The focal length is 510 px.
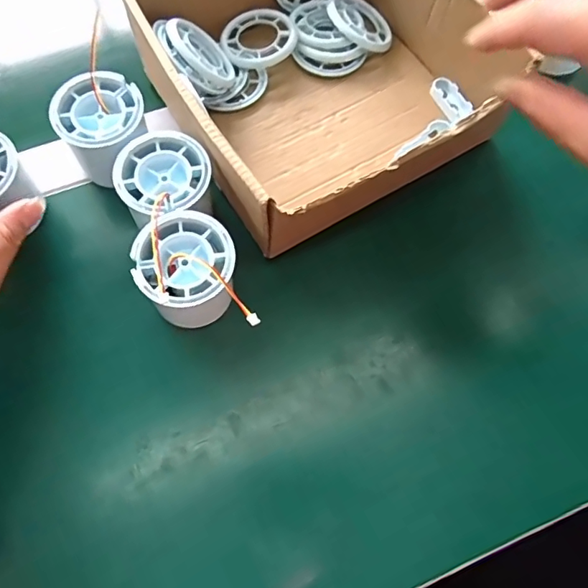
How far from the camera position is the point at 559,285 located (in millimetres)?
361

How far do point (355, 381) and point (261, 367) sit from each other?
5.8cm

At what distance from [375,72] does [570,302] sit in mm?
215

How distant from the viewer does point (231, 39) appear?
37.0 centimetres

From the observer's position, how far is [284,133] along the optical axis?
35.8cm

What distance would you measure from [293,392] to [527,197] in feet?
0.67

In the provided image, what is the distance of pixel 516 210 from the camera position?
1.152ft

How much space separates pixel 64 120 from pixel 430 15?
260 mm

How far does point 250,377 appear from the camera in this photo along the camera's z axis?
31.9cm

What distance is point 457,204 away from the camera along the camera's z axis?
1.163 feet

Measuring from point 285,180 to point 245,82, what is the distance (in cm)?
8.4

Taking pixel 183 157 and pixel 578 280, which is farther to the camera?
pixel 578 280

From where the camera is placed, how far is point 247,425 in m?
0.30

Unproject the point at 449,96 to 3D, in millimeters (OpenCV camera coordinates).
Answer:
(111, -143, 371)

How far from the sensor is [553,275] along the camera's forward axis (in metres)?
0.36

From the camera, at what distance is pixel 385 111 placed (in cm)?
36.9

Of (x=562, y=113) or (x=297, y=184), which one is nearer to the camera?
(x=562, y=113)

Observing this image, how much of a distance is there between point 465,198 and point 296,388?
0.17 meters

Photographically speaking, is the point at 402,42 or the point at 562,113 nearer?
the point at 562,113

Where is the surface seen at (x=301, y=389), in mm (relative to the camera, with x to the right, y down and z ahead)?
(3, 56, 305)

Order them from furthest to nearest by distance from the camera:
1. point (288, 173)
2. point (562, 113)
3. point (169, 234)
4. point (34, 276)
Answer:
point (288, 173) → point (34, 276) → point (169, 234) → point (562, 113)

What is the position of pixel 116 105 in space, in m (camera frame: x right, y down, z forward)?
(-0.112, -0.119, 0.307)

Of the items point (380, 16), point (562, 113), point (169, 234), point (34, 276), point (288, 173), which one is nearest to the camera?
point (562, 113)
